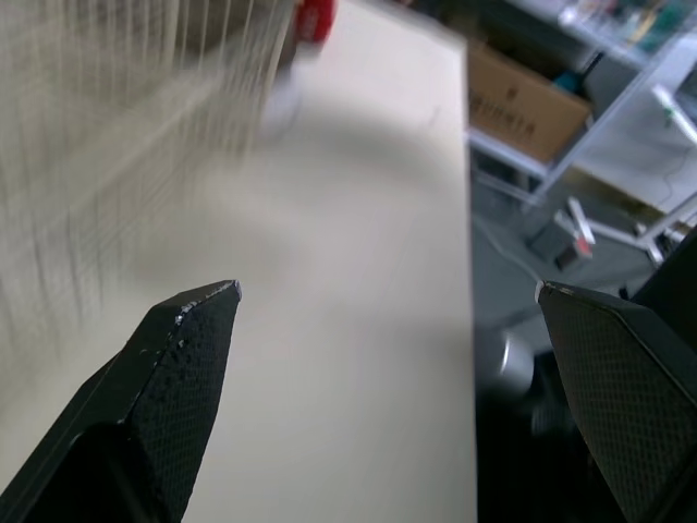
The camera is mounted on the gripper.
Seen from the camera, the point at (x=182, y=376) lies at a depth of 6.9 centimetres.
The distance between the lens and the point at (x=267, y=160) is 33.0 centimetres.
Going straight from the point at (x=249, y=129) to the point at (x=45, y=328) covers 17.3 centimetres.
